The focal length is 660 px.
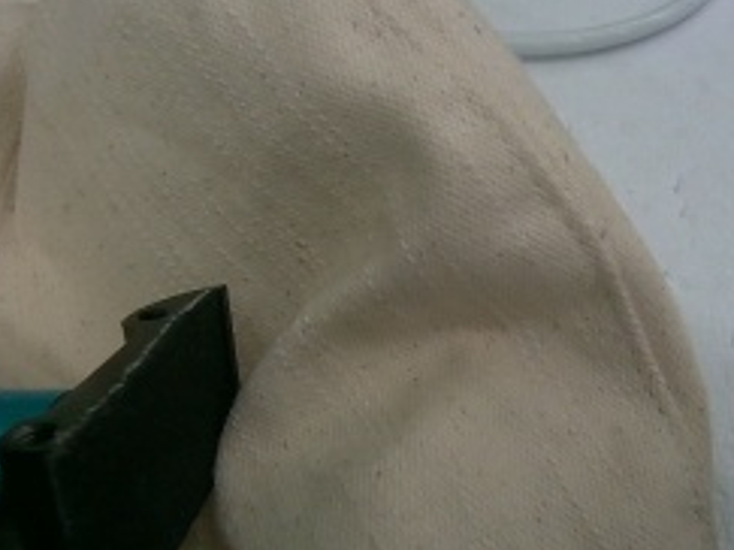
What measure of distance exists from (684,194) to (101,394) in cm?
12.7

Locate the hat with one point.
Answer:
(421, 231)

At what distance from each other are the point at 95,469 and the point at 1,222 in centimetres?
9.4

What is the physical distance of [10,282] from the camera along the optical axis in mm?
134

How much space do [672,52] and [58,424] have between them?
0.168 metres

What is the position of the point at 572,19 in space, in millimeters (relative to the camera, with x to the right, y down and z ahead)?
(57, -71, 178)

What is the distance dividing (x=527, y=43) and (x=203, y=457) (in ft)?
0.434

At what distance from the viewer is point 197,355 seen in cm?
9.1

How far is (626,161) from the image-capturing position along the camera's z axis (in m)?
0.149

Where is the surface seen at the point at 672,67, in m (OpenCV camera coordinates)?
(0.080, -0.055, 0.164)

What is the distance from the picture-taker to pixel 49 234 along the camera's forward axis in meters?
0.133

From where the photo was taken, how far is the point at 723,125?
0.501ft

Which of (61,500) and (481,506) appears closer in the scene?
(61,500)

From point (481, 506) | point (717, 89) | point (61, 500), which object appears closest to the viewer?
point (61, 500)

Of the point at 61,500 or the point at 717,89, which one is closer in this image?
the point at 61,500

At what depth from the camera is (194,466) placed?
0.289ft

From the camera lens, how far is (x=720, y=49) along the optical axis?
0.547 feet

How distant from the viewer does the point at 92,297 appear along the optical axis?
126mm
